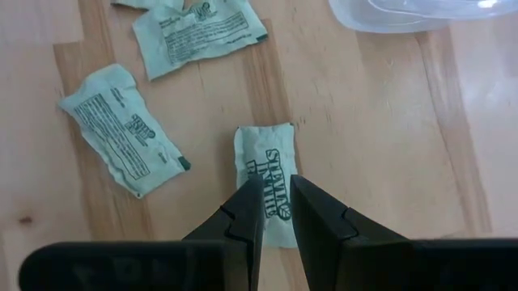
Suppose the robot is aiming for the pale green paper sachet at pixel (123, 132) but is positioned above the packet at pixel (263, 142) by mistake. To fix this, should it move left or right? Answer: left
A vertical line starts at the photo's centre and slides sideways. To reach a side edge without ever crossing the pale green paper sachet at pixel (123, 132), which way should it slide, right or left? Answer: right
